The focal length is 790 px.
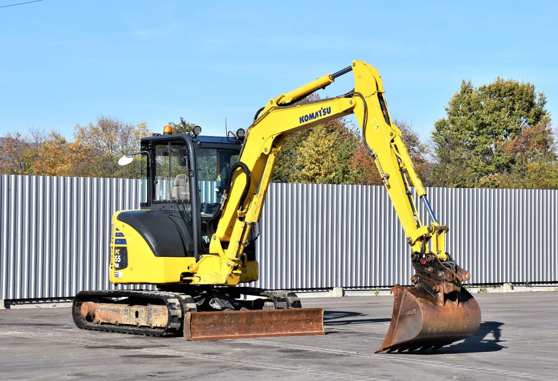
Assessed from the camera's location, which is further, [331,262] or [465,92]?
[465,92]

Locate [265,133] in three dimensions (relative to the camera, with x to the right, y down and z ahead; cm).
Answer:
(-21, -91, 1280)

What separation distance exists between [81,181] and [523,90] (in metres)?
42.9

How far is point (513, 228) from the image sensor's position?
25.4 metres

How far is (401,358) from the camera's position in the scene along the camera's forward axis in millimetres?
10084

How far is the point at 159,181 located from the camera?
13647 mm

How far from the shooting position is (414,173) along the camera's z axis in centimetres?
1007

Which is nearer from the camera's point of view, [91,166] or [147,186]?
[147,186]

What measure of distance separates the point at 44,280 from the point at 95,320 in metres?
4.86

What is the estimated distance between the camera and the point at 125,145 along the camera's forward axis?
207 feet

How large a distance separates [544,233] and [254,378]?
64.3 ft

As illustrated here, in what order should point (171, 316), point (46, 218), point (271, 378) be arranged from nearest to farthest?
point (271, 378) → point (171, 316) → point (46, 218)

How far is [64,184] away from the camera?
18.8 metres

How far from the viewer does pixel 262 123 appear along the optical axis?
12.9m

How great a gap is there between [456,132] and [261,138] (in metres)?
42.7

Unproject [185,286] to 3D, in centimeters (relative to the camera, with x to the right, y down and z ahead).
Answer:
(-158, 162, 1335)

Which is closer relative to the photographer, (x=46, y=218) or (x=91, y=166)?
(x=46, y=218)

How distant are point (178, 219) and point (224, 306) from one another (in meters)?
1.63

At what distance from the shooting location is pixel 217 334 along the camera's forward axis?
12044mm

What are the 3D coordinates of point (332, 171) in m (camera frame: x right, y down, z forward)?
(3.38, -1.18, 50.50)

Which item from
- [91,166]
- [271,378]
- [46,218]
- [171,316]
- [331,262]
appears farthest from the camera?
[91,166]

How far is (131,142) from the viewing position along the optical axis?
62.8 meters

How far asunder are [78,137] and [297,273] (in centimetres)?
4785
